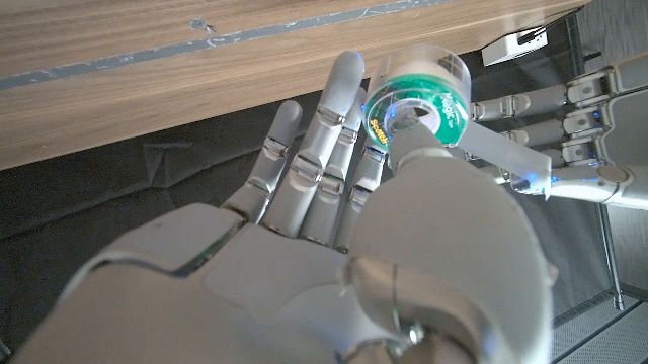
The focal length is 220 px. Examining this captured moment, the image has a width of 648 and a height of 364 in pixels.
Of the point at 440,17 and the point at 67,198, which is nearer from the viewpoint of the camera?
the point at 440,17

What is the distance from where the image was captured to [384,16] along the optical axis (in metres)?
0.299

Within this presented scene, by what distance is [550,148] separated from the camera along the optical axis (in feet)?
0.611

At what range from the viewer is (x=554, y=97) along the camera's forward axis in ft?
0.595

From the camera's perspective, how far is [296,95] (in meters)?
0.511

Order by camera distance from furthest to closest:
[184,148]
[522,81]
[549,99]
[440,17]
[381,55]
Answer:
[522,81], [184,148], [381,55], [440,17], [549,99]

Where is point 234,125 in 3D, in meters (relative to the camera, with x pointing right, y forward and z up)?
(-0.214, 0.514, 0.136)

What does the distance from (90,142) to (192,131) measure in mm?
162

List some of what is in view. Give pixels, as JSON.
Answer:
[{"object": "clear tape roll", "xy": [419, 101]}]

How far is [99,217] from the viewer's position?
471 mm

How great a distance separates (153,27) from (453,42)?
0.552 meters

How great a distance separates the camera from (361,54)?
15.75 inches

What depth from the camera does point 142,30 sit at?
194mm

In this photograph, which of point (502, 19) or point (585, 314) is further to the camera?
point (585, 314)

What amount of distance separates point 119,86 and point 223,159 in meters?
0.255

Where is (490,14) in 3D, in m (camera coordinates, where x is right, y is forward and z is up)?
(0.295, 0.408, 0.295)

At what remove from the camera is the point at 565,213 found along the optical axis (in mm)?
720
